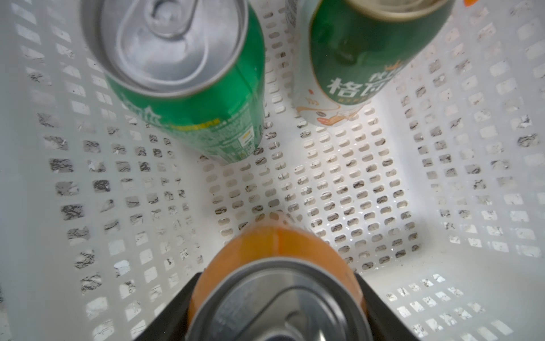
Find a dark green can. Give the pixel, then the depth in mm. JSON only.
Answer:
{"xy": [353, 59], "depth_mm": 81}

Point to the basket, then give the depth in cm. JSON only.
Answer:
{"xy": [324, 182], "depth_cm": 17.7}

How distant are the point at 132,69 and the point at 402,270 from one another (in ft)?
0.732

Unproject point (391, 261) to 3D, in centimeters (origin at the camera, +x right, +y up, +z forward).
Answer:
(10.5, -7.3, 17.2)

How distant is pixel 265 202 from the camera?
17.5cm

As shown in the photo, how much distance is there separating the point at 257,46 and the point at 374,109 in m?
0.152

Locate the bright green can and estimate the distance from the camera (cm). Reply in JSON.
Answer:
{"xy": [206, 112], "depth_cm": 7.0}

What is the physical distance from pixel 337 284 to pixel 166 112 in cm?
7.7

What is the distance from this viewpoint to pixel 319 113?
0.144 metres

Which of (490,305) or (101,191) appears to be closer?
(101,191)

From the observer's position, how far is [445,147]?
0.148 meters

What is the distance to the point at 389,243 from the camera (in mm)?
173

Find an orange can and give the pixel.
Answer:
(274, 253)

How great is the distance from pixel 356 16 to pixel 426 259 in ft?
0.635

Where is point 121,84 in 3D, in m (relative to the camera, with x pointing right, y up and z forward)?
(-0.049, 0.027, 0.061)

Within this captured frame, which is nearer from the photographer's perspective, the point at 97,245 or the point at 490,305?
the point at 97,245

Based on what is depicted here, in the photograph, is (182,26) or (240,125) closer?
(182,26)

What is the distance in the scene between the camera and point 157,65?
6.3cm

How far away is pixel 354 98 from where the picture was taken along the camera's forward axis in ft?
0.363

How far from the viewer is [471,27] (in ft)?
0.378

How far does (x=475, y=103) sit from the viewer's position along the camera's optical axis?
0.123 meters
